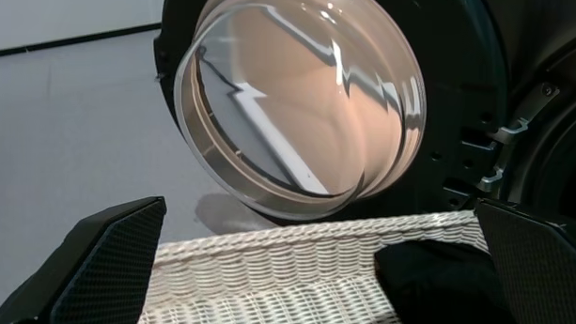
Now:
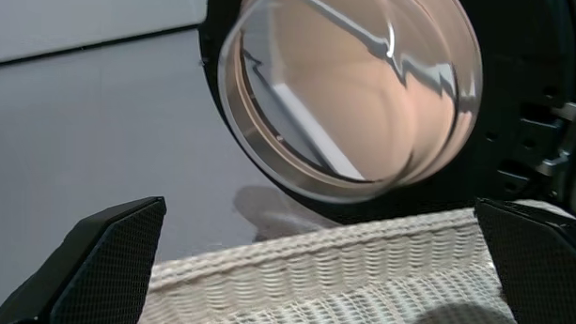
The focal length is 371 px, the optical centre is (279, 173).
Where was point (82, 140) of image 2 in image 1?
[34, 148]
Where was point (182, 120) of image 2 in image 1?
[142, 127]
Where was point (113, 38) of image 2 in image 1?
[67, 39]
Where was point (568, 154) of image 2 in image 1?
[502, 172]
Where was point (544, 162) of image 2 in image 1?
[482, 180]
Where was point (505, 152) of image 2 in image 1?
[449, 171]
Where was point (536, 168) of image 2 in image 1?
[475, 185]
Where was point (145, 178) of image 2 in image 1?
[103, 188]
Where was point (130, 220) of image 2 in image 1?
on the gripper
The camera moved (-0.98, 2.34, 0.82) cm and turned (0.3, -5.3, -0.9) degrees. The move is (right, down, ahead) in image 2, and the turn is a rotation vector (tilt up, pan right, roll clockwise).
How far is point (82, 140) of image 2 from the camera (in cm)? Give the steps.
In image 1: (34, 148)
Lens distortion: small
With the camera's turn undone = (34, 148) rotated by (-0.3, 5.3, 0.9) degrees = (81, 148)
Parallax in y = 148 - 140 = 8 px, too small to triangulate
Estimated depth ≈ 107.1 cm
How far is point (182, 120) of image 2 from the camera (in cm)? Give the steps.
In image 1: (142, 127)
Lens distortion: small
With the camera's turn undone = (142, 127) rotated by (-0.3, 5.3, 0.9) degrees = (181, 128)
Parallax in y = 128 - 120 = 8 px, too small to triangulate
Estimated depth ≈ 112.8 cm
